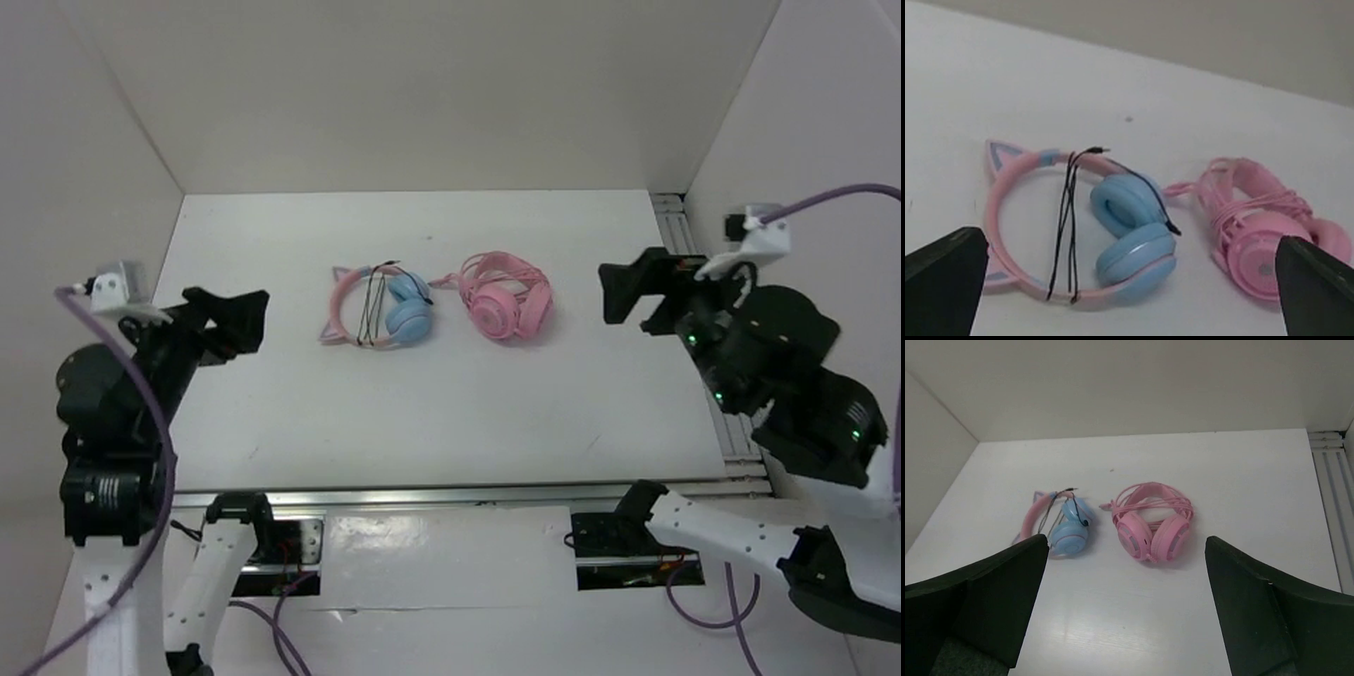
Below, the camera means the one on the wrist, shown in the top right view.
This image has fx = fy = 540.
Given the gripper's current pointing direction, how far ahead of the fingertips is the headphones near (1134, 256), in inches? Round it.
8 inches
